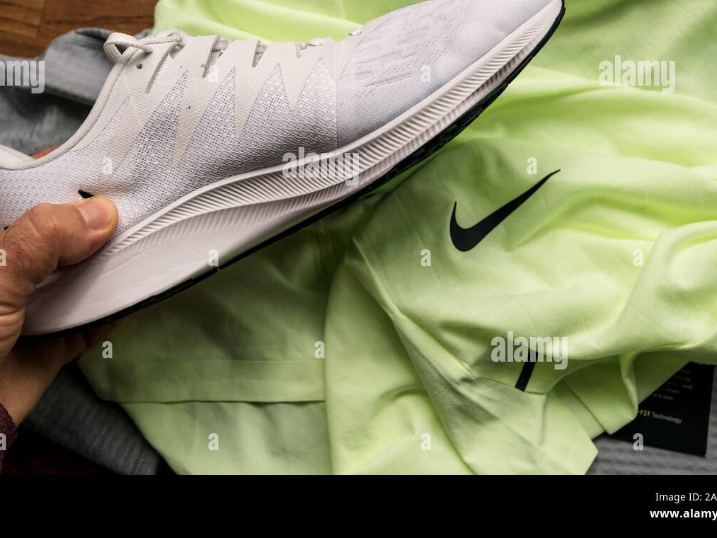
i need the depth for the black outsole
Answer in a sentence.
The range from the camera to the black outsole is 383 millimetres.
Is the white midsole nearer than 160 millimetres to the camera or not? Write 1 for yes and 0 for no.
0
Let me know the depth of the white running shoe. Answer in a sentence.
The white running shoe sits 378 millimetres from the camera.
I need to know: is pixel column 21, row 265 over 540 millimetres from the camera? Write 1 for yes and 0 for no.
0
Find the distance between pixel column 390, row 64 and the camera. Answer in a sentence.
Looking through the camera, pixel column 390, row 64 is about 375 millimetres away.
